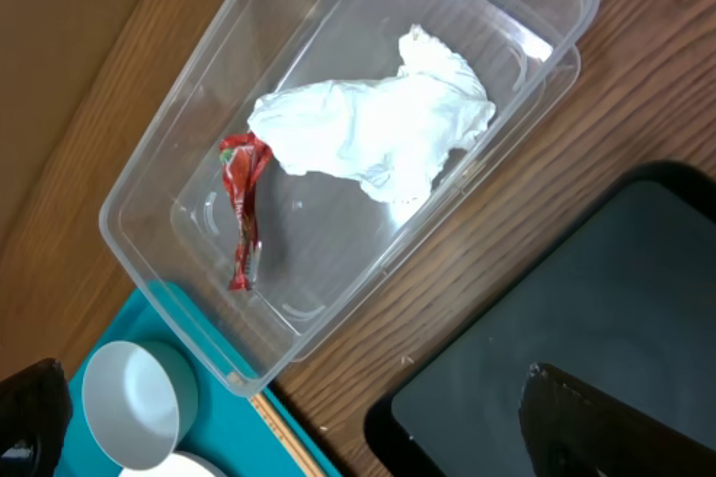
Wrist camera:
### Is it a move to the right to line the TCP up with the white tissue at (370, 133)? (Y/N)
Y

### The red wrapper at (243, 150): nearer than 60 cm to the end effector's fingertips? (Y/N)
Y

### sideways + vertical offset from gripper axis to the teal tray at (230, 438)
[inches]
Shift 2.4 in left and 12.1 in down.

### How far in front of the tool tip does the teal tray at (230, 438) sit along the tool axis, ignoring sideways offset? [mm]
It's 244 mm.

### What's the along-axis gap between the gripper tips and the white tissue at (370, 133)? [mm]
259 mm more.

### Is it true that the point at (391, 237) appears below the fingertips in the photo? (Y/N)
N.

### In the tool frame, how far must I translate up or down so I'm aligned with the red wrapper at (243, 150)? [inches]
Shift 1.8 in down.

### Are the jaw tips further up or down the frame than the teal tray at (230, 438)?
In the frame, the jaw tips appear further up.

